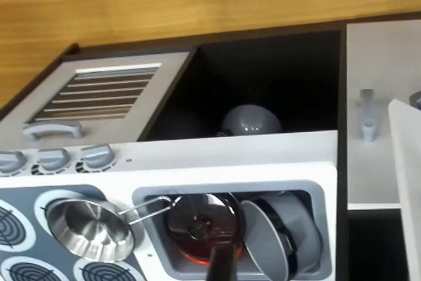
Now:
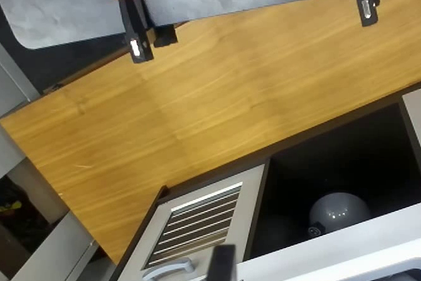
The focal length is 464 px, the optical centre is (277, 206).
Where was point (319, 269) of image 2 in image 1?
[211, 167]
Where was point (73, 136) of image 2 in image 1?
out of view
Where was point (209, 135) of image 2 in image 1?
[138, 1]
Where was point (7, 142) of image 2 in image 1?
out of view
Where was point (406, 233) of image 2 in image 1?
[305, 155]
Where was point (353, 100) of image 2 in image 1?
[298, 14]
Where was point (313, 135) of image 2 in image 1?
[249, 37]
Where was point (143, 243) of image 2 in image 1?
[34, 97]
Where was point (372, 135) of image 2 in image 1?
[307, 56]
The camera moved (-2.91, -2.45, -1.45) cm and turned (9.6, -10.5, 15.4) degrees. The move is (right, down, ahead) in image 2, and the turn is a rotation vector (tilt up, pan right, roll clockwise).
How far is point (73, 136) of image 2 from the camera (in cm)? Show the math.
In image 1: out of view, so can't triangulate
Depth ~ 113.1 cm
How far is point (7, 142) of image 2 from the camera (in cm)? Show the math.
In image 1: out of view, so can't triangulate
Depth ~ 131.0 cm
